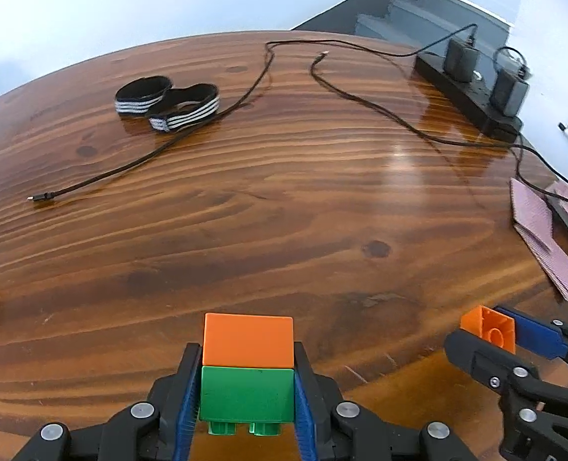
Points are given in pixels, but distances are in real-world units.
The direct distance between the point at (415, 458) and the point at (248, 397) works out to 56 mm.
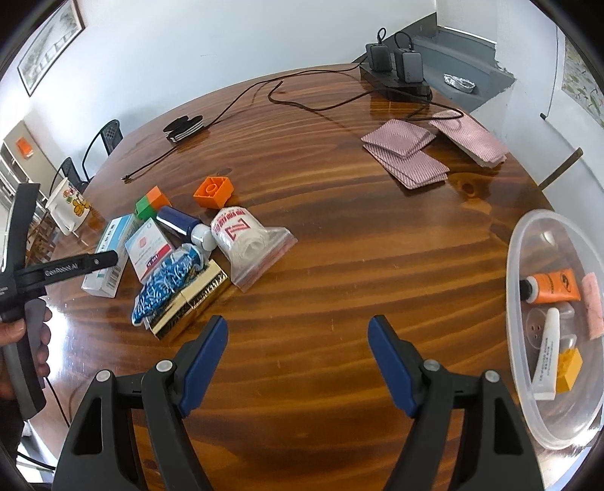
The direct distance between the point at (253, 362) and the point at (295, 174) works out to 194 mm.
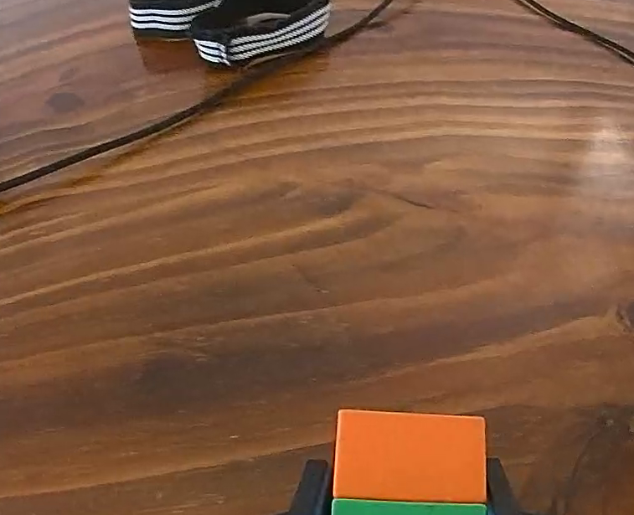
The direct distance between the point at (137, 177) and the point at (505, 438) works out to 164 mm.
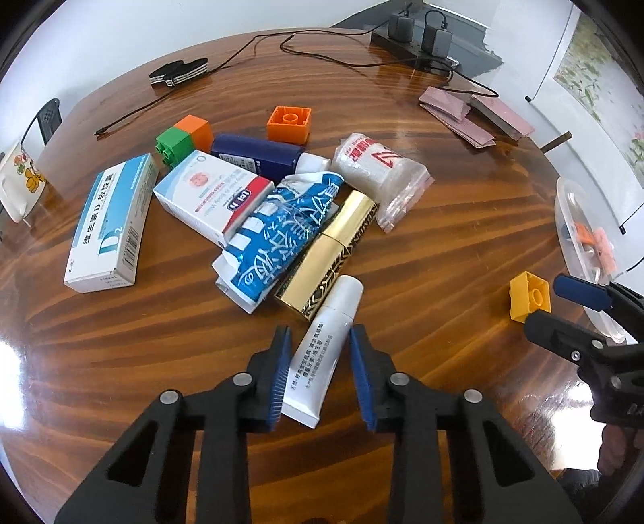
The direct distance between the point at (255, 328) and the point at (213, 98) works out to 276 mm.
